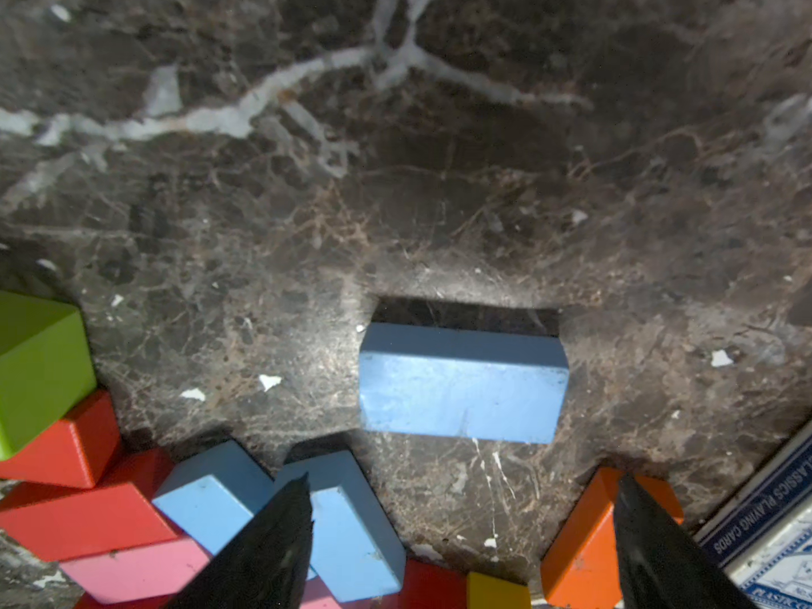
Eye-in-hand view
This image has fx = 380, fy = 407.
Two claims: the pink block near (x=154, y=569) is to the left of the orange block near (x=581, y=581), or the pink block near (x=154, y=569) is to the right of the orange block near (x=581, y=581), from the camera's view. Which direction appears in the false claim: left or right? Right
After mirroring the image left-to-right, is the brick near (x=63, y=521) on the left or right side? Right
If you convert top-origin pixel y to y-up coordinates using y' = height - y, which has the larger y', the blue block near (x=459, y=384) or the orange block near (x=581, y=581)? The blue block
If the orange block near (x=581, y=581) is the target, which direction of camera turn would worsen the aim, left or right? Left
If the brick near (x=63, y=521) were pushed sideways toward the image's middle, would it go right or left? Right
